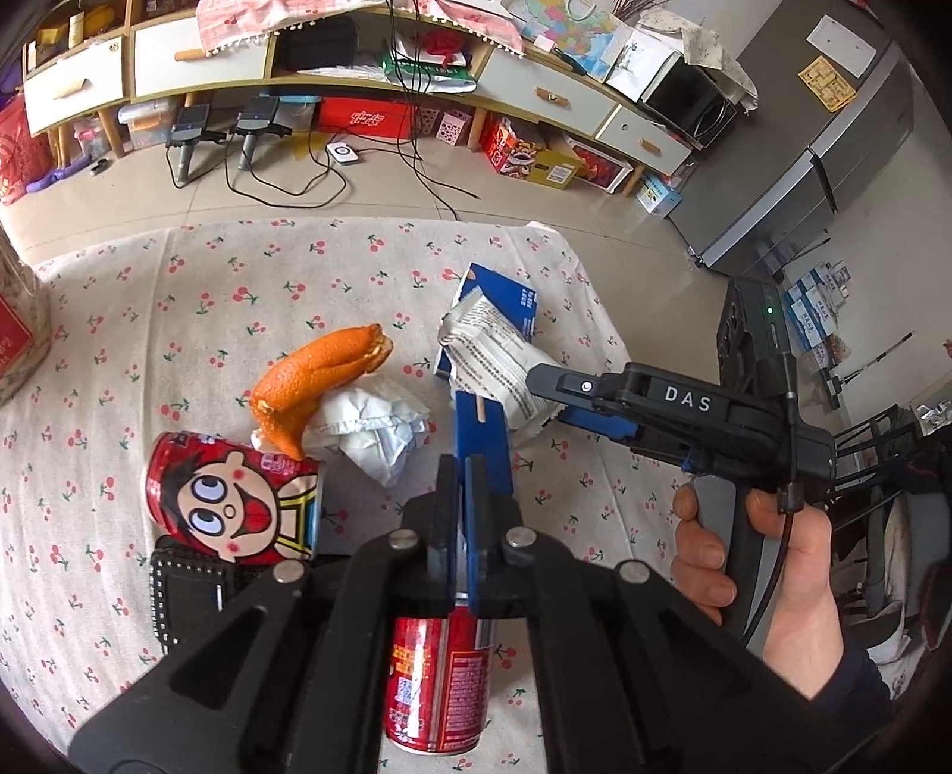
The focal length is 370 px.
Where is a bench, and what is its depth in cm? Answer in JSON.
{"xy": [179, 285], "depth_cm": 19.2}
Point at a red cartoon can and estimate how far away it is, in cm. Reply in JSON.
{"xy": [231, 498], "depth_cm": 12.3}
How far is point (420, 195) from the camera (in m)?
0.829
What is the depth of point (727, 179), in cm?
109.1
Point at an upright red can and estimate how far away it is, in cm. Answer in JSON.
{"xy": [436, 683], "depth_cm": 11.5}
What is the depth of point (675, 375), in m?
0.135
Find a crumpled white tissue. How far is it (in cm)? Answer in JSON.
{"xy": [374, 424], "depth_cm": 16.7}
